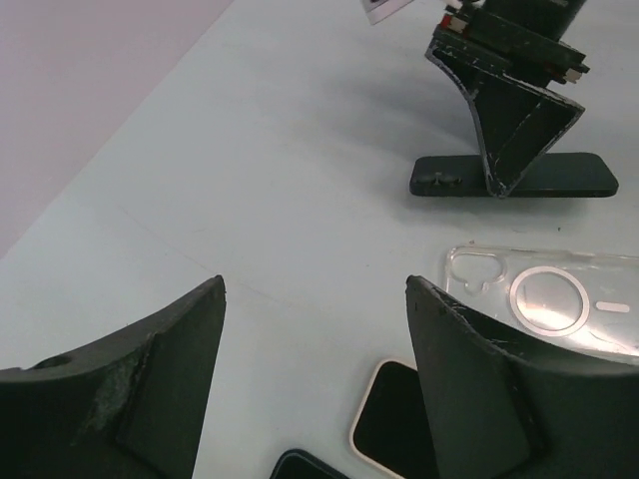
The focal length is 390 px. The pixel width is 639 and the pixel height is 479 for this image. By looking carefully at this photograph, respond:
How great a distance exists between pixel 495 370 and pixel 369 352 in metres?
0.240

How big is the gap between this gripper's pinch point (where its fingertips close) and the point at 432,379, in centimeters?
5.2

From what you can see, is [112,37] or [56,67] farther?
[112,37]

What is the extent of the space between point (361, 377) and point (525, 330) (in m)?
0.128

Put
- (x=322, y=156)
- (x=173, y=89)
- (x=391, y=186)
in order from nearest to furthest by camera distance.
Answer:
1. (x=391, y=186)
2. (x=322, y=156)
3. (x=173, y=89)

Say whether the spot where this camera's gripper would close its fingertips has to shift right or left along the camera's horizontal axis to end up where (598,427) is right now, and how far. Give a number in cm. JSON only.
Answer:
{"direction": "right", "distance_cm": 4.1}

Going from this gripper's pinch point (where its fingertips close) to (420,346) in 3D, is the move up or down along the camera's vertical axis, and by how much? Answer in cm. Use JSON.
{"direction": "down", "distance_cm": 2.0}

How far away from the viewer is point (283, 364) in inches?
12.83

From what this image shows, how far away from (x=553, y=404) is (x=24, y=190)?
536 millimetres

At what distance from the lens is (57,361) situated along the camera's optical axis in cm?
7.6

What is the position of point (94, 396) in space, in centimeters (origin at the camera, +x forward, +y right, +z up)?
(6.5, -3.8, -2.6)

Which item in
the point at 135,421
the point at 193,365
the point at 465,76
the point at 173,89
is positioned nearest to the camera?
the point at 135,421

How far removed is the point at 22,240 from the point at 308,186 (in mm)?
361

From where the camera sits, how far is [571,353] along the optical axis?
0.258 ft

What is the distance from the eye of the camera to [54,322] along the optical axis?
40.8 cm

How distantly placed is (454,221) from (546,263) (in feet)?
0.257

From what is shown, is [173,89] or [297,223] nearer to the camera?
[297,223]

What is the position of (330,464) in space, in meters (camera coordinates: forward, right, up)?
(0.286, 0.006, -0.164)

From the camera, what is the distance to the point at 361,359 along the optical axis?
0.311 m

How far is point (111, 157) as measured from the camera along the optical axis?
488 millimetres

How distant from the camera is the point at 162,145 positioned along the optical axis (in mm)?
472

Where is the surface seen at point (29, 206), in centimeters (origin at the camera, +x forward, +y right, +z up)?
(44.7, -34.0, 4.2)

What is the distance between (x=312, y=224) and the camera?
1.227 feet

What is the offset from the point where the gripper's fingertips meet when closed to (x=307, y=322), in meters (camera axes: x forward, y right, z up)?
(0.186, -0.012, -0.051)

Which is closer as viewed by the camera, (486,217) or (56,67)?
(486,217)

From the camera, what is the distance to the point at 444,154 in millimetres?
367

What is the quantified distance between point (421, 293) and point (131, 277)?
0.355 m
